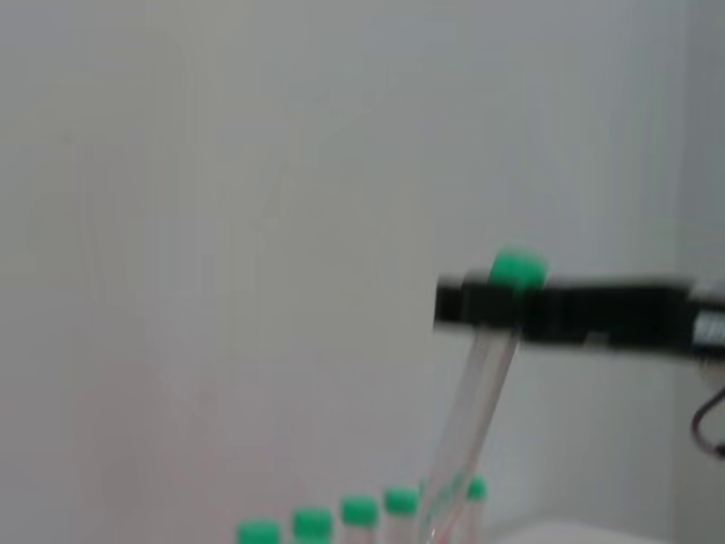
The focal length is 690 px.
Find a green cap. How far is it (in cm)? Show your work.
Location: (358, 510)
Endpoints: (341, 511), (376, 511)
Apparent size = 376 - 341 = 35 px
True size ≈ 2.1 cm
Distance from the camera = focal length · true size / apparent size = 690 · 2.1 / 35 = 41.4 cm
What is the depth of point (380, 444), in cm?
61.7
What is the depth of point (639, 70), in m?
0.89
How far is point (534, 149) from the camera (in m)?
0.76
